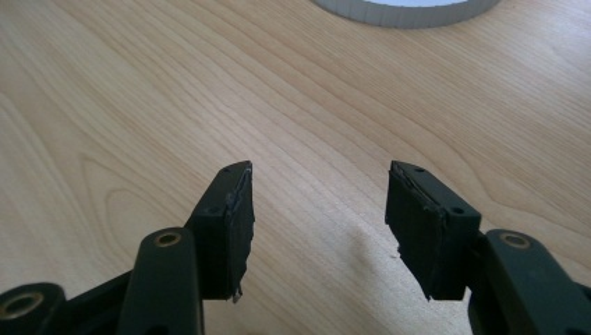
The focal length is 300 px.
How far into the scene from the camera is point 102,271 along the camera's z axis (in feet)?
0.46

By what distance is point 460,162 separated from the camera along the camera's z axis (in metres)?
0.15

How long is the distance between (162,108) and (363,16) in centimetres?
13.7

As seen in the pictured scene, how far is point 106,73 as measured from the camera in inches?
7.51

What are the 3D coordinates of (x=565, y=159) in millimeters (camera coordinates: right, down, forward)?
(135, -4, 150)

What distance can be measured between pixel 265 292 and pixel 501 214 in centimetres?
11.4

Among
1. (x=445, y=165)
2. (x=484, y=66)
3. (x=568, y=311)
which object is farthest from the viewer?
(x=484, y=66)

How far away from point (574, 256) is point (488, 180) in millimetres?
45

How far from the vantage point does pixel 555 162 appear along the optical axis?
15.0 cm

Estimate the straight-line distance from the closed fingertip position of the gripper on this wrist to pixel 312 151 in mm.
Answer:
49

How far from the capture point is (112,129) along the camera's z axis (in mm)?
173

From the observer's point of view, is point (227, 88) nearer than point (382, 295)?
No

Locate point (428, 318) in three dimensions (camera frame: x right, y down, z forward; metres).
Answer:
(0.055, 0.063, 0.125)

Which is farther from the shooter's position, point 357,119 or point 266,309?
point 357,119

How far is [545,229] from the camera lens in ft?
0.45

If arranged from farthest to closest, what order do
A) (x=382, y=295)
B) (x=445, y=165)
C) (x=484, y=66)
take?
(x=484, y=66)
(x=445, y=165)
(x=382, y=295)

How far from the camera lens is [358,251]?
137 mm

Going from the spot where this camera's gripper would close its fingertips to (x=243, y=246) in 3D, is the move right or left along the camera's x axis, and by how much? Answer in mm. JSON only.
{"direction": "left", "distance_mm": 23}

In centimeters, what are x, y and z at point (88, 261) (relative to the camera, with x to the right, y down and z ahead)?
(-9.7, 4.5, 14.2)

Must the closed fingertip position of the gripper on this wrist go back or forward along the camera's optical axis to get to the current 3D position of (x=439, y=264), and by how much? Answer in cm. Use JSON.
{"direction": "back", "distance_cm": 3.9}

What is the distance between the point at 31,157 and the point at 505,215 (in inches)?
9.77

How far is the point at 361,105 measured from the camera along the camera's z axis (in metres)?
0.17

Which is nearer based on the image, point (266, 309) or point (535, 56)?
point (266, 309)

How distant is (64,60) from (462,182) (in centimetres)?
25.1

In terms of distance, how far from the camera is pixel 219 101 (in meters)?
0.18

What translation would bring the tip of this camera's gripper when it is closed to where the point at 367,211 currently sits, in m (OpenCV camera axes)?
(0.026, 0.015, 0.032)

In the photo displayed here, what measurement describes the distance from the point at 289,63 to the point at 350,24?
0.05 meters
